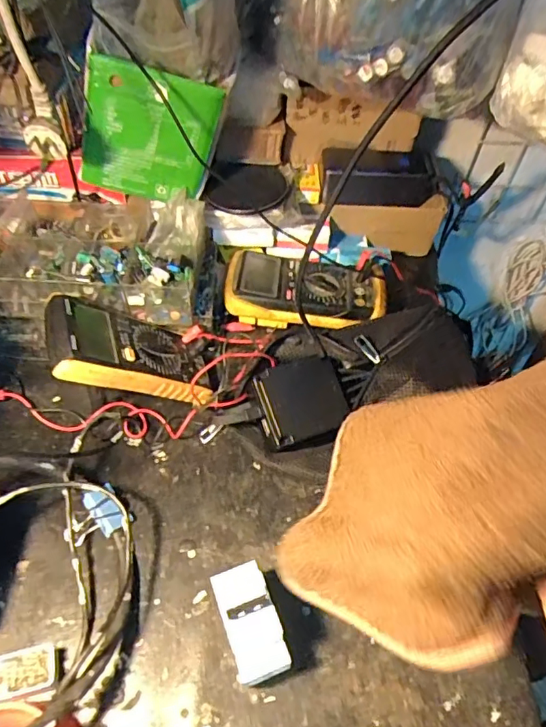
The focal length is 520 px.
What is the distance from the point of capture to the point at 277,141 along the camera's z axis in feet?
2.049

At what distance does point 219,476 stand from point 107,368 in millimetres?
150

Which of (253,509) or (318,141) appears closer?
(253,509)

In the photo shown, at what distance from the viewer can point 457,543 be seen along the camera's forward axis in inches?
9.11

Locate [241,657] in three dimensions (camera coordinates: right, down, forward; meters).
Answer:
(-0.022, 0.208, 0.366)

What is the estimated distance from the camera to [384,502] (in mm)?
297

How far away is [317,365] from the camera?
51.1 centimetres

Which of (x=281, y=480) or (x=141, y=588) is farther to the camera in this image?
(x=281, y=480)

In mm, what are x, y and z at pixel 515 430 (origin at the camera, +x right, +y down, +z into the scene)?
(110, 31, 235)

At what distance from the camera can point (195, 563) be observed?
1.499ft

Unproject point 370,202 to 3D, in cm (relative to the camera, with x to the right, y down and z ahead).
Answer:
(12.4, -20.5, 66.3)

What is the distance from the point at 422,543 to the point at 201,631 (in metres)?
0.256

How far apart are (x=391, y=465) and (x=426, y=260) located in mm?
507

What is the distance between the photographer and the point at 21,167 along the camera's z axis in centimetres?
60.9

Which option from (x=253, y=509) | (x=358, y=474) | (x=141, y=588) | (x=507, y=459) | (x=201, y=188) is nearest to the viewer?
(x=507, y=459)

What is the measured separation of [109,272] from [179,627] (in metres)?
0.338

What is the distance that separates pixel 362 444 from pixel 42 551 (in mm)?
312

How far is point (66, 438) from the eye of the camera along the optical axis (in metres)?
0.530

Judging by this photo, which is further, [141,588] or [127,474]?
[127,474]

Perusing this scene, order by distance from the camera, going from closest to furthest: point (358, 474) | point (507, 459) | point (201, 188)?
1. point (507, 459)
2. point (358, 474)
3. point (201, 188)

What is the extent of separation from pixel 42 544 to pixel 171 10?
0.471m

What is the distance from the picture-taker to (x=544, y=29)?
466mm

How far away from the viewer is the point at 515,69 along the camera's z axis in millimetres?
486
